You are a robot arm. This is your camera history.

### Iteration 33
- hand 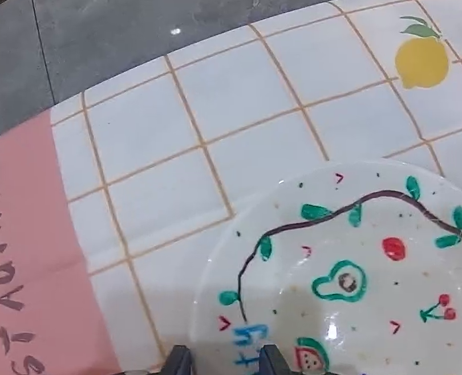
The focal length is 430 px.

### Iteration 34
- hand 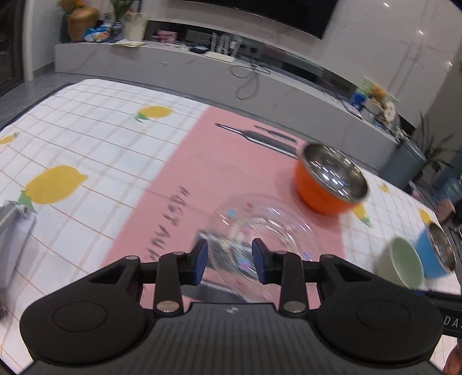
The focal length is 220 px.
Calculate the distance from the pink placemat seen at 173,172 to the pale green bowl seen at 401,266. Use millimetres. Looks like 408 mm.
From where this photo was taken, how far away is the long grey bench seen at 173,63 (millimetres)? The depth is 1266 mm.
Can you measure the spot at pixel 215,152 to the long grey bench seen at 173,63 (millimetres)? ~1287 mm
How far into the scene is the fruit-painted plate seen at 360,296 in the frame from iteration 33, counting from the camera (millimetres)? Maybe 170 mm.
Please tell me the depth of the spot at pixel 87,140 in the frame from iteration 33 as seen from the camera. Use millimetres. Maybe 205 mm.
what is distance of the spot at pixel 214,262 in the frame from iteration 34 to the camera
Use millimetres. I'd estimate 229 mm.
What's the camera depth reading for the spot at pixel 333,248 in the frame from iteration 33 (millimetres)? Looks like 177 mm.
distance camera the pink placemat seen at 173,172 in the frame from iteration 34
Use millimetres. Roughly 300 mm from the viewpoint.
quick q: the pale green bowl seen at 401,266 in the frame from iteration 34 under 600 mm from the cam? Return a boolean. True
